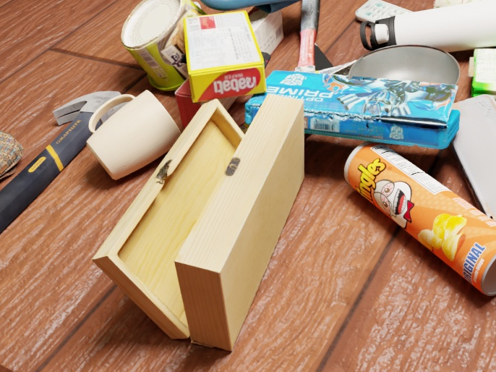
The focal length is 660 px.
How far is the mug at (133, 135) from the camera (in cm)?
87.4
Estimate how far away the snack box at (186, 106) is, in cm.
99.3
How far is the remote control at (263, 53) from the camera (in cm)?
92.2
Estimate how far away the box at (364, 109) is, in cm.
78.7
